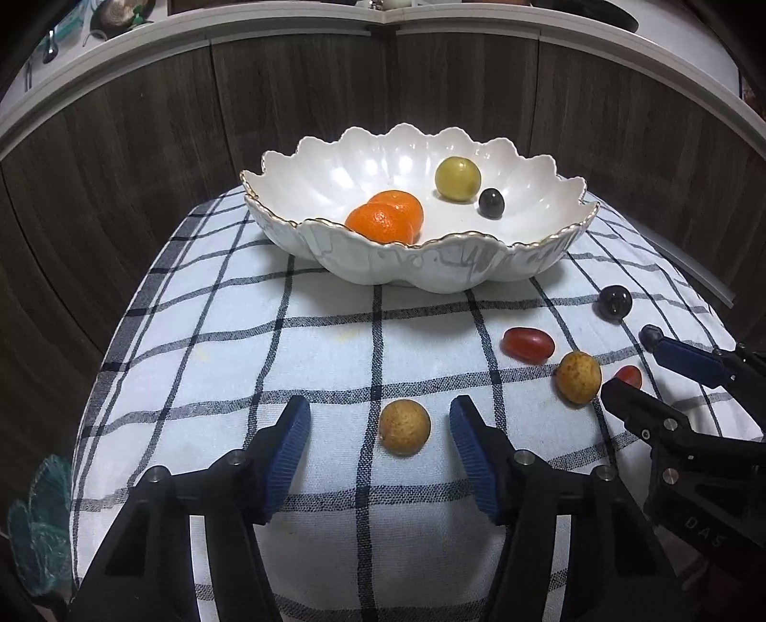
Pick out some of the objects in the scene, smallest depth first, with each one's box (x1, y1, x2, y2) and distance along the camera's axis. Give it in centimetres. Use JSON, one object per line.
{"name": "brown longan fruit", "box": [379, 399, 431, 456], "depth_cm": 11.0}
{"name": "brown longan fruit", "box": [555, 351, 602, 405], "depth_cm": 11.7}
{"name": "blueberry", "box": [598, 285, 632, 321], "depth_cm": 15.5}
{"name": "blueberry", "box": [478, 188, 505, 219], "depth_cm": 23.8}
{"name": "white scalloped bowl", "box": [240, 124, 599, 293], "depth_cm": 24.5}
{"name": "green jujube fruit", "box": [435, 156, 481, 202], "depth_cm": 24.8}

